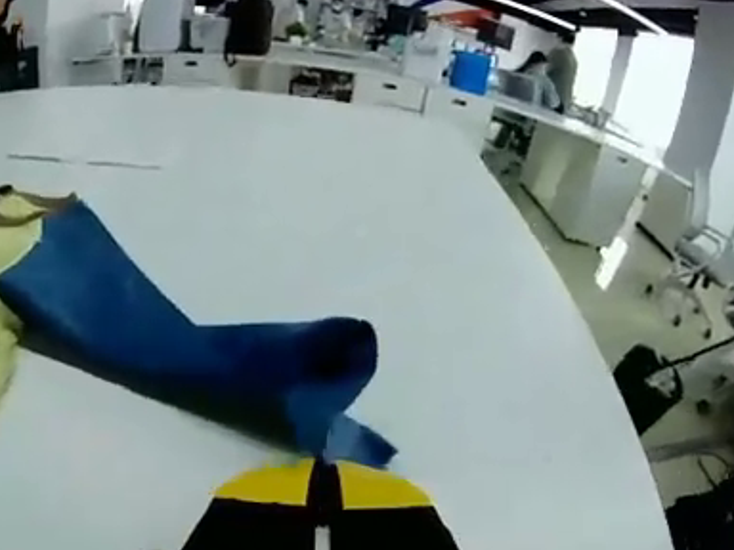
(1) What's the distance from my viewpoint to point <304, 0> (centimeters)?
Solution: 476.4 centimeters.
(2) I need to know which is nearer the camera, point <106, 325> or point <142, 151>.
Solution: Point <106, 325> sits closer.
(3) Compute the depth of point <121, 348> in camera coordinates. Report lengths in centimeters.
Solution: Approximately 18.3 centimeters.
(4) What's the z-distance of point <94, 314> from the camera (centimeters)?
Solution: I'd estimate 19.8 centimeters.
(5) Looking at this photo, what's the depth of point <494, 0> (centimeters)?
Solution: Looks like 491.6 centimeters.
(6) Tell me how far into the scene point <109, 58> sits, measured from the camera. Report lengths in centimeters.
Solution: Somewhere near 200.2 centimeters.
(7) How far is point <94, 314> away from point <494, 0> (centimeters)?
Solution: Somewhere around 665.9 centimeters.
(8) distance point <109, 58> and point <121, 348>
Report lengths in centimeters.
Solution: It comes to 281.3 centimeters.
